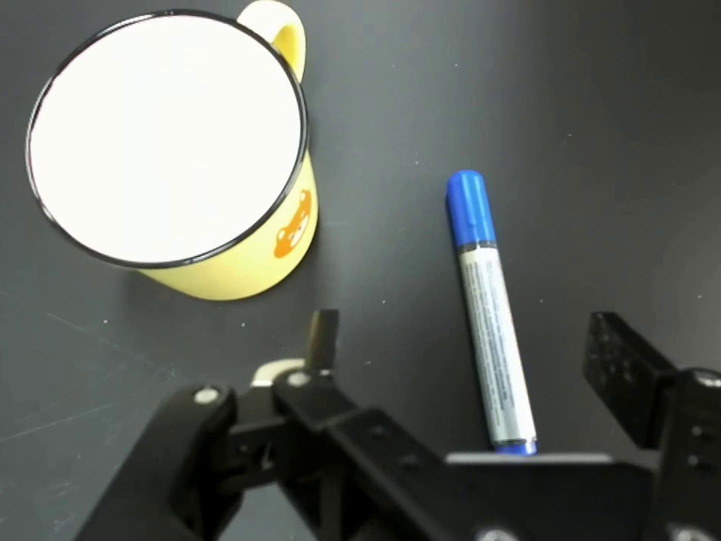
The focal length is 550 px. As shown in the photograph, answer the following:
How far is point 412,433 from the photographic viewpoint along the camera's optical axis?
243mm

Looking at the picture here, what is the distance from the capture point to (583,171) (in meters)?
0.269

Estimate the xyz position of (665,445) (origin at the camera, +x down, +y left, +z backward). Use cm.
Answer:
(2.9, -5.1, -9.1)

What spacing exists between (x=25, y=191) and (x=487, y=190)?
0.747 feet

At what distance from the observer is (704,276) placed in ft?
0.838

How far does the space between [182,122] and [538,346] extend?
0.578ft

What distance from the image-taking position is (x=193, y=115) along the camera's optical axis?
0.621 ft

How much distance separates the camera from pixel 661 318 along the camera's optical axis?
25.2 cm

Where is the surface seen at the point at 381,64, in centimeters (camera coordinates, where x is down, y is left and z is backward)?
(-10.7, -1.1, -28.6)

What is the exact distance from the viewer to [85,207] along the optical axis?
0.179 meters

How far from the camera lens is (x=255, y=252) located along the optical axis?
7.51 inches

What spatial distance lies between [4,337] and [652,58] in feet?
1.135

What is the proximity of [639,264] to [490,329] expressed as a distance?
3.20 inches

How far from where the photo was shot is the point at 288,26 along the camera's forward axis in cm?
22.7

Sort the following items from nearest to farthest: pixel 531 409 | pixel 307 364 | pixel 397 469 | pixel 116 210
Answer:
pixel 397 469 < pixel 307 364 < pixel 116 210 < pixel 531 409

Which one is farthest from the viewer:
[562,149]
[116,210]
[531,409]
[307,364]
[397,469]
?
[562,149]

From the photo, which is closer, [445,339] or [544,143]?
[445,339]

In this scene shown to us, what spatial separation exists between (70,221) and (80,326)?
0.100 m

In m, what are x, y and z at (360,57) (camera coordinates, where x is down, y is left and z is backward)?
(-0.111, 0.000, -0.287)

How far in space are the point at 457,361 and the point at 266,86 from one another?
143 millimetres

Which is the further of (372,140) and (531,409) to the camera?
(372,140)

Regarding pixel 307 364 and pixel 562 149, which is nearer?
pixel 307 364

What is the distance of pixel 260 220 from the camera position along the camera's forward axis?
0.568ft
